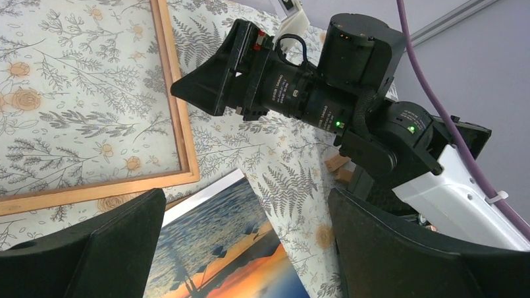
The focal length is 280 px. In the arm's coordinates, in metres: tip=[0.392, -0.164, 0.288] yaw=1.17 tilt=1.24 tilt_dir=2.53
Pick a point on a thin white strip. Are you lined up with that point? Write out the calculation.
Thin white strip: pixel (180, 209)
Where the gripper would land, going straight down: (141, 222)
Offset right in the image ≈ 0.049 m
Offset up in the image ≈ 0.018 m
Image right, in the arm's axes = (cos(yaw), sin(yaw)) = (cos(1.17), sin(1.17)) = (0.390, 0.921)
Image up, in the arm's axes = (-sin(yaw), cos(yaw)) = (-0.921, 0.390)
Move = offset right · image right + offset up · image up = 0.049 · (0.390, 0.921) + 0.018 · (-0.921, 0.390) = (0.003, 0.052) m
Target = tip + move = (0.392, -0.164) + (0.003, 0.052) = (0.395, -0.112) m
Length of the move = √(0.003² + 0.052²) = 0.052 m
Lined up (within 0.02 m)? 0.052 ≥ 0.02, so no
